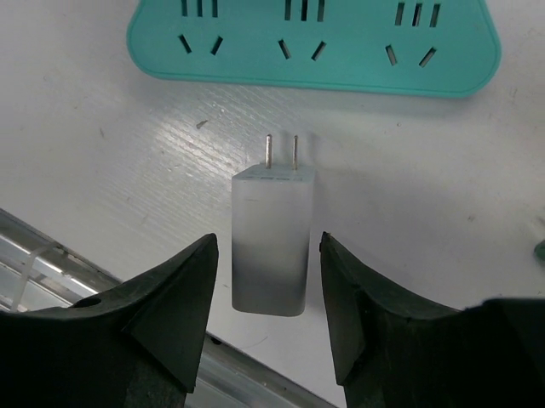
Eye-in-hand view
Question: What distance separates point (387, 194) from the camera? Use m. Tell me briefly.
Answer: Point (387, 194) appears at a camera distance of 0.171 meters.

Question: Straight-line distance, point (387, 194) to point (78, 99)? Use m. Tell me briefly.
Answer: The vector from point (387, 194) to point (78, 99) has a length of 0.174 meters.

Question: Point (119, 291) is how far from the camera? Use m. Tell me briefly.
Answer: Point (119, 291) sits 0.087 meters from the camera.

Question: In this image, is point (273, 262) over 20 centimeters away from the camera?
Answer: No.

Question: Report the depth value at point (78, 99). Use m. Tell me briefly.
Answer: The estimated depth of point (78, 99) from the camera is 0.183 meters.

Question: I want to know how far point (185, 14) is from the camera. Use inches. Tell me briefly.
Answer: Along the camera's viewing axis, point (185, 14) is 5.3 inches out.

